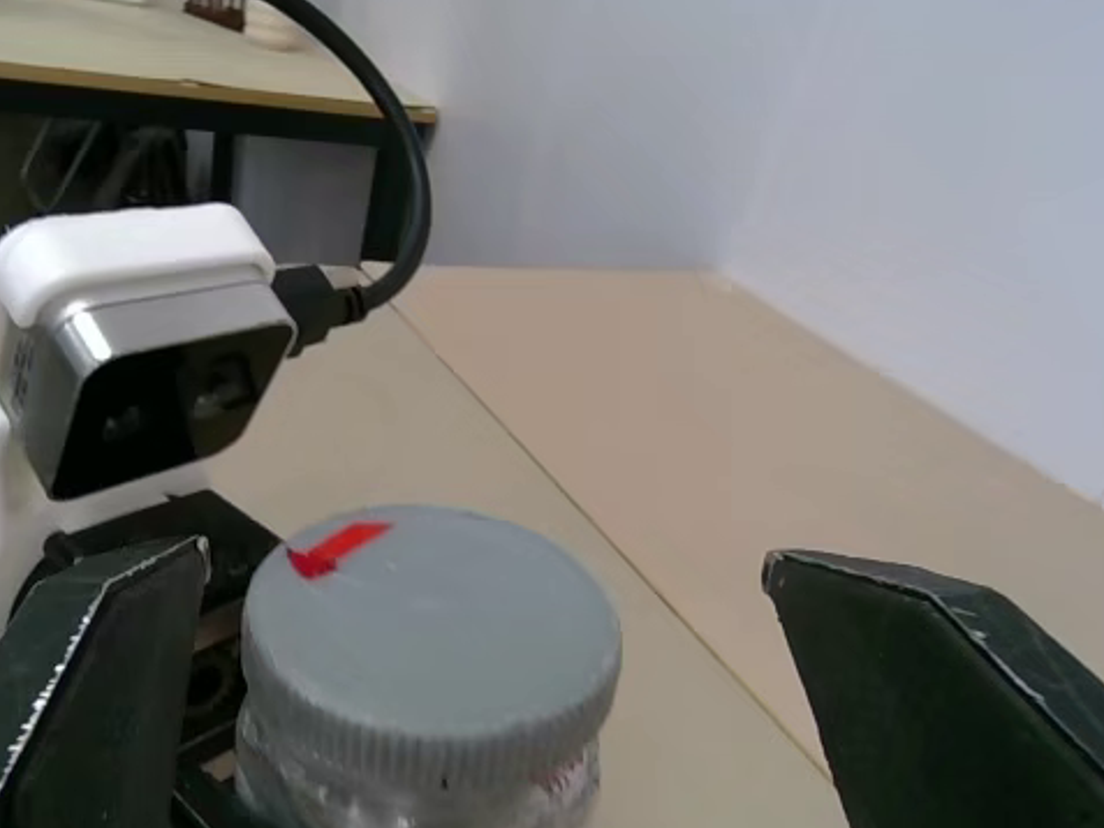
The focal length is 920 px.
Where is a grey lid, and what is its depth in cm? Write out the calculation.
Location: (443, 662)
Endpoints: (244, 648), (619, 648)
Size in the image = 619 - 244 = 375 px
True size ~ 4.5 cm
Depth = focal length * true size / size in the image = 920 * 4.5 / 375 = 11.0 cm
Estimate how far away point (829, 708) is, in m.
0.091
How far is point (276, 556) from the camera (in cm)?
12.9
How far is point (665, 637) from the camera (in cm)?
41.6
